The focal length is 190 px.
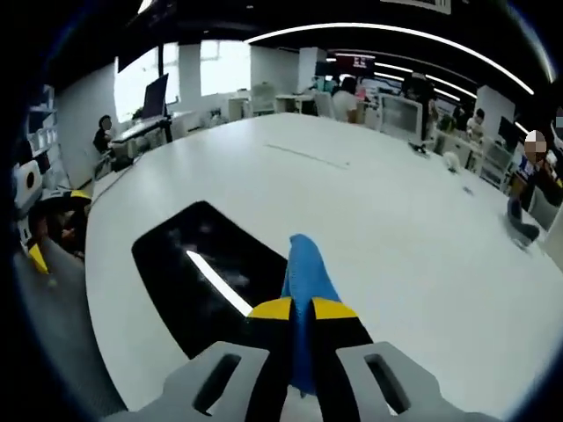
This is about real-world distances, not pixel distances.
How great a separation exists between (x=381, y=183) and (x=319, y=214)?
0.199 meters

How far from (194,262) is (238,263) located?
5.7 centimetres

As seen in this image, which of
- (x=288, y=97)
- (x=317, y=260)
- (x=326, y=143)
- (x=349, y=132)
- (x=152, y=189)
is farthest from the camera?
(x=288, y=97)

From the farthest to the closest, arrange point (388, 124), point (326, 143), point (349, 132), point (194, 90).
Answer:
point (194, 90) > point (388, 124) > point (349, 132) > point (326, 143)

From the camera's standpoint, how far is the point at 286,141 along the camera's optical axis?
591 mm

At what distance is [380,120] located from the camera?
1.498 meters

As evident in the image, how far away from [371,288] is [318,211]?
0.491ft

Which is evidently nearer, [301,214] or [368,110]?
[301,214]

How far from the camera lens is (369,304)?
17.3 cm

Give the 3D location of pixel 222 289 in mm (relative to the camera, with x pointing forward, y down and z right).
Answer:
(177, 80, -74)

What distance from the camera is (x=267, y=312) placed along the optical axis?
0.280 ft

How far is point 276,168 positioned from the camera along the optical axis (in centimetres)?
41.8

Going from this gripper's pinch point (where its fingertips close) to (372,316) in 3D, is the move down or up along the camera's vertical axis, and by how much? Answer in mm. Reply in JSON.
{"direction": "down", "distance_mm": 51}

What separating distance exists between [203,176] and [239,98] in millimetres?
4191

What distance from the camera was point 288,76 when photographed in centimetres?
516.2

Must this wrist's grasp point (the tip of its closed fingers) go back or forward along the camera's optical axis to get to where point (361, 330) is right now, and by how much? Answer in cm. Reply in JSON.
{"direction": "back", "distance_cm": 6.0}

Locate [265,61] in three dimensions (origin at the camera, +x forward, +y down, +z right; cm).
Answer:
(440.4, -493.0, -85.8)

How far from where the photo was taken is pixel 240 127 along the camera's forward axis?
773 millimetres

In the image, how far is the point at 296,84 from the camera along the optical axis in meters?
5.583

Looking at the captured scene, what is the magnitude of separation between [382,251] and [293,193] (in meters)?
0.181

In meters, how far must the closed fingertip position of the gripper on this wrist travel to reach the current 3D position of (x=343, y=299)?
0.076

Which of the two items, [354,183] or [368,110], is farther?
[368,110]

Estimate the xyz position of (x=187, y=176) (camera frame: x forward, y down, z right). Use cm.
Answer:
(38.8, -9.2, -24.8)

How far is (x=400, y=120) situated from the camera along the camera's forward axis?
4.325 ft

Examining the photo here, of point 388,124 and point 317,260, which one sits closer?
point 317,260

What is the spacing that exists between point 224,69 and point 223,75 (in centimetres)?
20.8

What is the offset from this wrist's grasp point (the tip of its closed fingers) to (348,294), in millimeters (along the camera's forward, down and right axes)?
(56, 32, 51)
